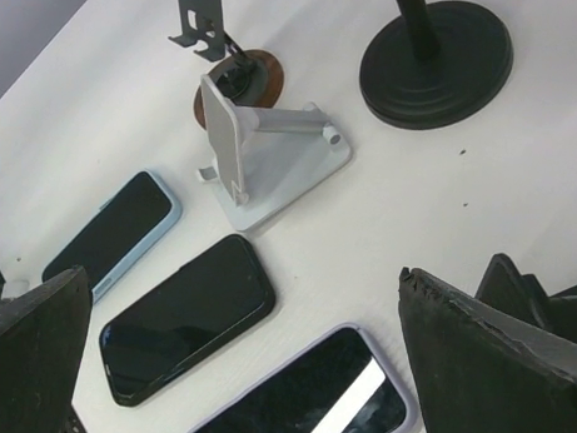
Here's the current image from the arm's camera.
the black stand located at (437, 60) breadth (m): 0.110
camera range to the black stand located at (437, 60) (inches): 15.7
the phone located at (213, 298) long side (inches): 6.0
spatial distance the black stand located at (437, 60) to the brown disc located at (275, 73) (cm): 14.8
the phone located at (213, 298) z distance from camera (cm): 41.0
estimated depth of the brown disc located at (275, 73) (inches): 19.3
